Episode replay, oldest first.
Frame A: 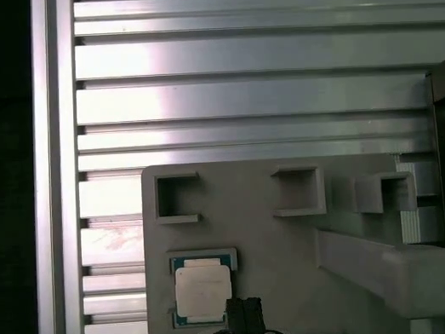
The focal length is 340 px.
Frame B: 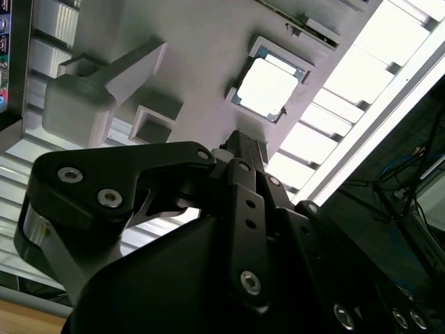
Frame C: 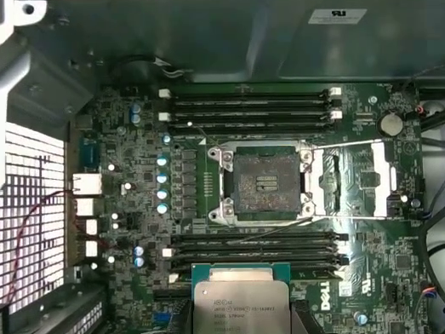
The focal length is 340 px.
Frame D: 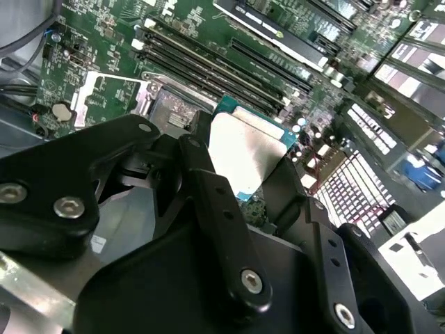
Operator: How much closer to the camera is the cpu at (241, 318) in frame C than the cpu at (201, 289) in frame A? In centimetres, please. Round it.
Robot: 11 cm
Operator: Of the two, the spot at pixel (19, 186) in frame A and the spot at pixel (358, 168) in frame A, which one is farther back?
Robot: the spot at pixel (19, 186) in frame A
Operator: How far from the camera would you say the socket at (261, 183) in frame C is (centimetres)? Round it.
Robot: 30 cm
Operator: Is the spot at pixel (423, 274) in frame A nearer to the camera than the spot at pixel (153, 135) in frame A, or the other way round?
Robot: the spot at pixel (423, 274) in frame A
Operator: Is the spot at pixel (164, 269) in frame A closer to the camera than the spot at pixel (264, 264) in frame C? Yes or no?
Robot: no
